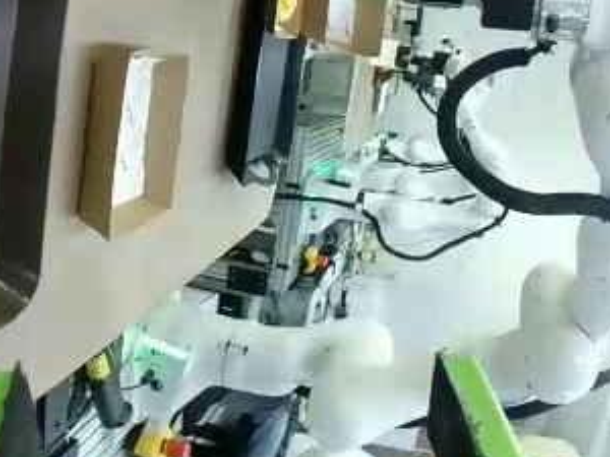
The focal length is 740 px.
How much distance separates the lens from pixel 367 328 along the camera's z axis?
1.172 meters

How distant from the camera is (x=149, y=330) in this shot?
113.1 cm

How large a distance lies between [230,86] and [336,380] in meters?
0.475

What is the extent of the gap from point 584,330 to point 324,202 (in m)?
2.126

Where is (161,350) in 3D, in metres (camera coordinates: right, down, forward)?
(-0.218, 0.191, 1.117)

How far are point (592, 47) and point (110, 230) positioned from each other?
475 millimetres

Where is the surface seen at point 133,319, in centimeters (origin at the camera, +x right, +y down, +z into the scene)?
(-16.5, 9.1, 70.0)

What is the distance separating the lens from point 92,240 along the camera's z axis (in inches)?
22.55

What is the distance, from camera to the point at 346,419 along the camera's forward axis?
106.5 centimetres

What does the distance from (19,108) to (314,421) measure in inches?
30.95

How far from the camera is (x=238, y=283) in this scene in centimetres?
275.2

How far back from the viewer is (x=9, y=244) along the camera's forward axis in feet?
1.404

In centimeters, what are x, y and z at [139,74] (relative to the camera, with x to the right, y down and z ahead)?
(-13.7, -12.7, 59.1)

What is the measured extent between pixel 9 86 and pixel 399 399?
0.786 m

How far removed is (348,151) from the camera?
2865mm

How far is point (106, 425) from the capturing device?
39.98 inches

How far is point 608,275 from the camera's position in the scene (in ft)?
2.290
